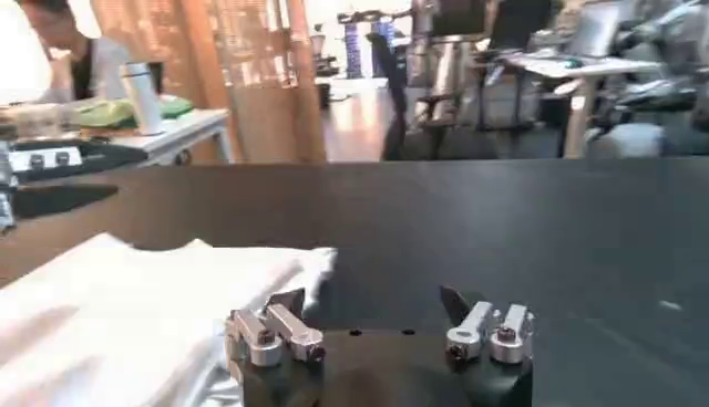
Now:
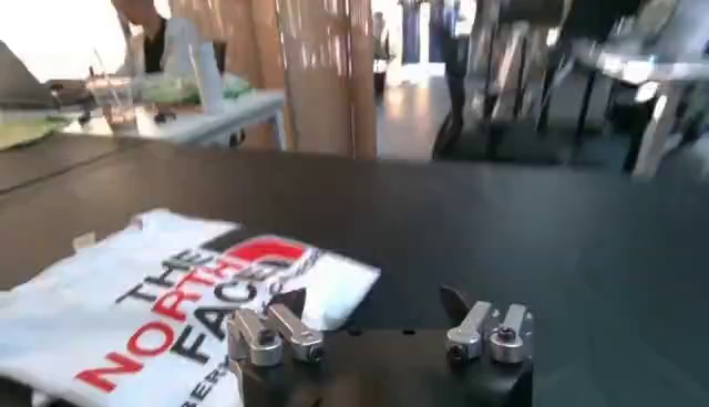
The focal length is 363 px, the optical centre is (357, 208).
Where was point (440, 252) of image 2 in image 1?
[392, 242]
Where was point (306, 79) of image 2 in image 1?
[250, 95]
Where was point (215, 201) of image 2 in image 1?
[163, 217]
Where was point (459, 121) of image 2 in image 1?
[403, 125]
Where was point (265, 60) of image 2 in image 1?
[205, 79]
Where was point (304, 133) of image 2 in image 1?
[251, 146]
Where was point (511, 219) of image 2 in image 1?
[455, 206]
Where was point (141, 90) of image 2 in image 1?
[68, 116]
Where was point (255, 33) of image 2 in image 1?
[193, 53]
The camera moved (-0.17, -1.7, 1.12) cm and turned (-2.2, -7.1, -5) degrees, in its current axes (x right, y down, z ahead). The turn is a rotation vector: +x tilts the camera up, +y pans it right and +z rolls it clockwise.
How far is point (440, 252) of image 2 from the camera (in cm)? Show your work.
Same point in image 1: (392, 242)
Lens distortion: small
With the camera's turn undone = (392, 242) rotated by (2.2, 7.1, 5) degrees = (435, 233)
Disparity in y = 233 − 252 = -19 px
Pixels from centre = 233 − 208 = 25 px
Depth = (focal length × move down − pixels from centre × move ahead) ÷ disparity = (363 × (-1.7) − 25 × 1.12) ÷ (-19) = (-617.1 − 28) ÷ (-19) = -645.1 ÷ (-19) = 34.0 cm
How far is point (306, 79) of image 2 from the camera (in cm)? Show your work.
Same point in image 1: (250, 95)
Lens distortion: small
With the camera's turn undone = (250, 95) rotated by (2.2, 7.1, 5) degrees = (307, 76)
Disparity in y = 76 − 79 = -3 px, too small to triangulate
Estimated depth ≈ 234.1 cm
